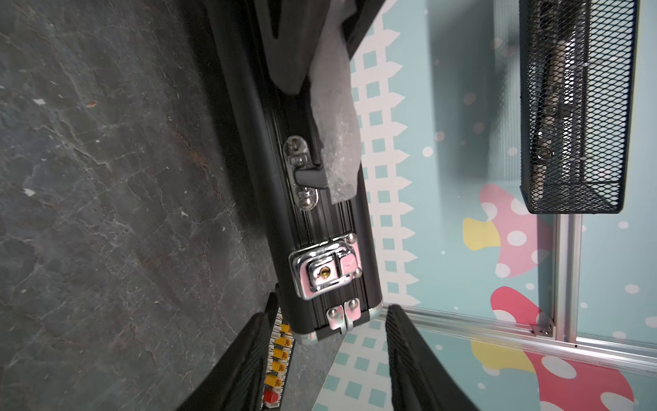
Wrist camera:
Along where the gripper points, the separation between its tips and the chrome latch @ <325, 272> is 0.033 meters.
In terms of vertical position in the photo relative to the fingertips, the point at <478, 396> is further down.
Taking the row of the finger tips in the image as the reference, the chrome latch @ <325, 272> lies above it.
